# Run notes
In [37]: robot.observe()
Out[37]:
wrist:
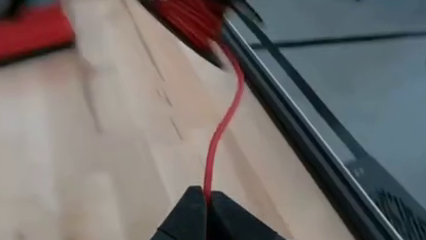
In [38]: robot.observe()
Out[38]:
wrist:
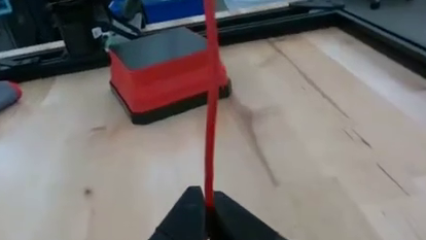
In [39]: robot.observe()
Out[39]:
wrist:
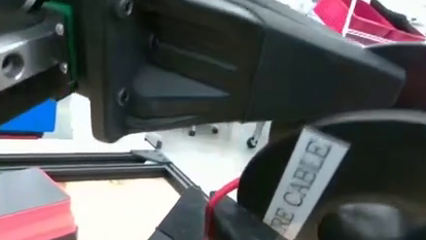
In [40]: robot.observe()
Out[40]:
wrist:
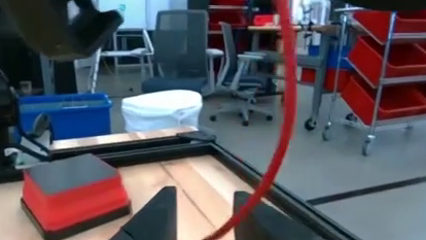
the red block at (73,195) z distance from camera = 1.2 feet
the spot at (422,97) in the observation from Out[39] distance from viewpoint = 0.3 feet
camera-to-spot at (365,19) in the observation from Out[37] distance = 8.1 feet
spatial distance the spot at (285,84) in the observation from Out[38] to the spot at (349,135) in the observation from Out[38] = 0.3 feet
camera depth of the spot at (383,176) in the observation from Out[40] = 7.9 feet
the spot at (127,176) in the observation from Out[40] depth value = 1.7 feet
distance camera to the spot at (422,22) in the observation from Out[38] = 8.5 feet
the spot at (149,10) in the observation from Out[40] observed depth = 14.9 feet
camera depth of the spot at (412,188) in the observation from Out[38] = 0.7 feet
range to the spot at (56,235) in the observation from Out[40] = 1.1 feet
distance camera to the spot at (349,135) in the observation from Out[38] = 0.9 feet
